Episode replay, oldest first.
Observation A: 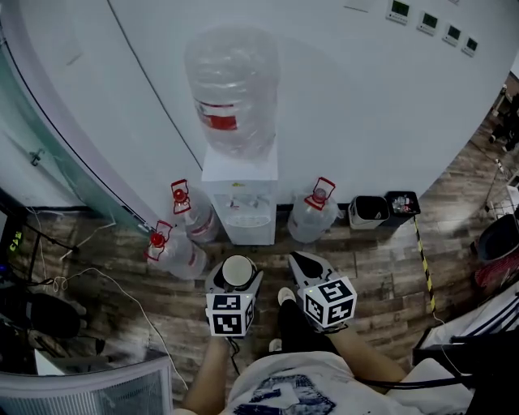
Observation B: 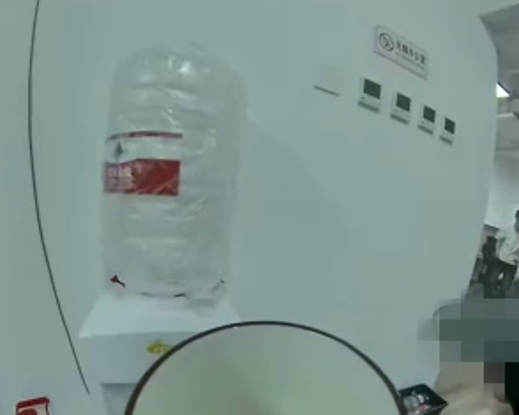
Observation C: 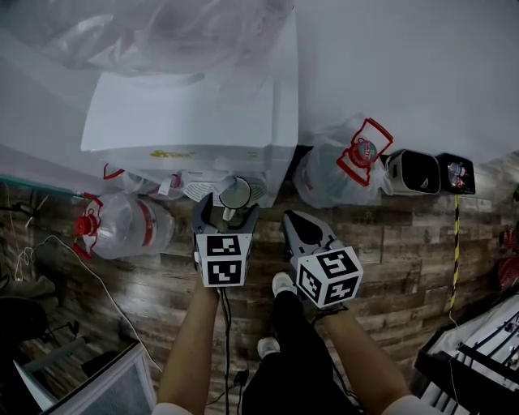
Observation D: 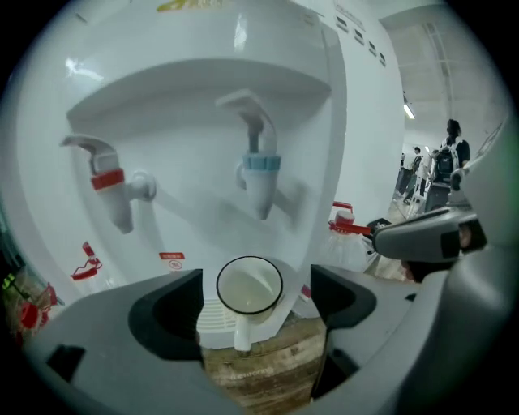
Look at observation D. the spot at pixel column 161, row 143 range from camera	0.076 meters.
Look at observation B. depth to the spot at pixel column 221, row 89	0.462 meters.
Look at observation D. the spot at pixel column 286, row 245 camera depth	0.161 meters.
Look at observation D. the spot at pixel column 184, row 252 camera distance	0.126 meters.
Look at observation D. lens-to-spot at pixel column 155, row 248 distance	0.112 meters.
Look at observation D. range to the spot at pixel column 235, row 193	0.115 meters.
